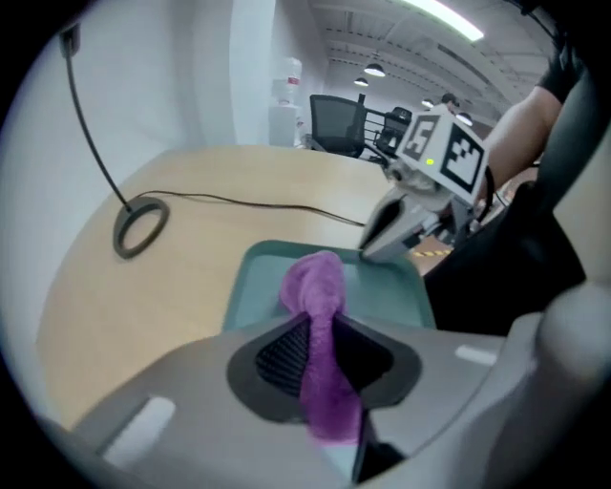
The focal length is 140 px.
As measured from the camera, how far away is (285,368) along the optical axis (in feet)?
0.244

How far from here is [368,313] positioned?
0.151 m

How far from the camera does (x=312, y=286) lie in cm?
11.7

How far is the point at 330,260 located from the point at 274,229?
0.118 metres

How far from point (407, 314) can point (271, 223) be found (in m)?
0.231

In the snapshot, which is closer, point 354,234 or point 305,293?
point 305,293

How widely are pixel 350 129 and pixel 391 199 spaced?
108.5 centimetres

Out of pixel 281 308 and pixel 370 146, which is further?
pixel 370 146

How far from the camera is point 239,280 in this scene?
5.96 inches

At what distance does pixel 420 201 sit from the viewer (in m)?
0.128

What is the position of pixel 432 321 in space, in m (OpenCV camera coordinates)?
(0.151, 0.096, 0.132)

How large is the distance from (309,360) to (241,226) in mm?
200

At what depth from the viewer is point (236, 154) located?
382 millimetres

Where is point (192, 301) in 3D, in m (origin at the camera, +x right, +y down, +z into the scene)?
(-0.141, 0.070, 0.138)

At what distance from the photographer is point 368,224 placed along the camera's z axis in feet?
0.648

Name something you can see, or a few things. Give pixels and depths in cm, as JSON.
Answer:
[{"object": "cloth", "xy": [315, 282], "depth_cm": 11.8}, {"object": "tray", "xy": [393, 287], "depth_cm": 17.2}]

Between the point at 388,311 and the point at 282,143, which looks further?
the point at 282,143

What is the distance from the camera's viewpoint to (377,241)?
16.7 cm
